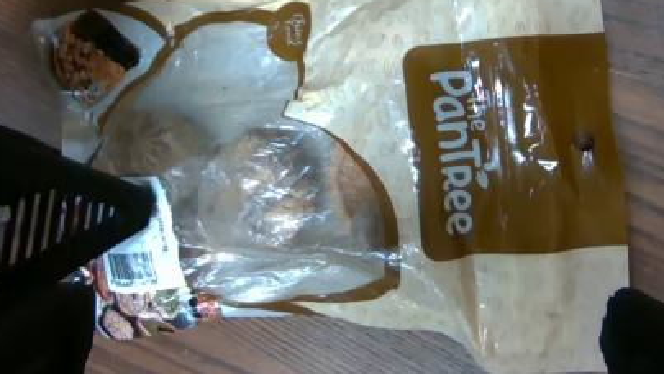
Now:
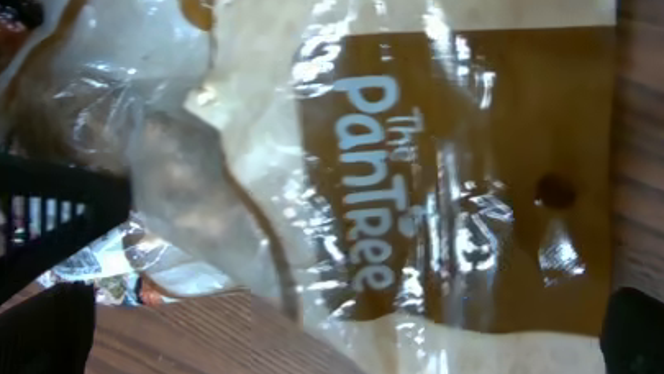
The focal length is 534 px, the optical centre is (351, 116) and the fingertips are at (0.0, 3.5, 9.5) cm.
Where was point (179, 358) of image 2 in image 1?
[204, 351]
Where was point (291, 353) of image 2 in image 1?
[317, 340]
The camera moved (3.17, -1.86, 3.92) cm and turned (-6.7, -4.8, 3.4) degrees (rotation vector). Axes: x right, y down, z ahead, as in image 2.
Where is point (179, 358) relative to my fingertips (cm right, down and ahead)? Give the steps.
Match in image 1: (204, 351)
Lens distortion: small
Without the rotation = (204, 351) rotated by (6.7, 4.8, -3.4) degrees = (268, 283)
Shift in x = 268 - 179 = 89 px
Pixels from centre = 268 - 351 = -83 px
Depth = (focal length · move right - pixels from centre · move ahead) / shift = (534 · 3.17 - (-83) · 3.92) / 89 = (1692.78 - (-325.36)) / 89 = 2018.14 / 89 = 22.7 cm
Right of the camera = (x - centre x) · depth / focal length = (179 - 351) · 22.7 / 534 = -7.3 cm
Down from the camera = (y - centre y) · depth / focal length = (358 - 116) · 22.7 / 534 = 10.3 cm
Offset = (right, down, depth) - fingertips = (-7.3, 10.3, 22.7) - (0.0, 3.5, 9.5) = (-7.3, 6.8, 13.2) cm
Is that point where the fingertips would close? no
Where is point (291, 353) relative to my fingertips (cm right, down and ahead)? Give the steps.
Match in image 1: (317, 340)
Lens distortion: small
Without the rotation = (317, 340) rotated by (6.7, 4.8, -3.4) degrees = (373, 270)
Shift in y = 270 - 353 = -83 px
Pixels from centre = 270 - 116 = 154 px
Depth = (focal length · move down - pixels from centre · move ahead) / shift = (534 · (-1.86) - 154 · 3.92) / (-83) = (-993.24 - 603.68) / (-83) = -1596.92 / (-83) = 19.2 cm
Right of the camera = (x - centre x) · depth / focal length = (291 - 351) · 19.2 / 534 = -2.2 cm
Down from the camera = (y - centre y) · depth / focal length = (353 - 116) · 19.2 / 534 = 8.5 cm
Offset = (right, down, depth) - fingertips = (-2.2, 8.5, 19.2) - (0.0, 3.5, 9.5) = (-2.2, 5.0, 9.7) cm
Is that point where the fingertips would close? no
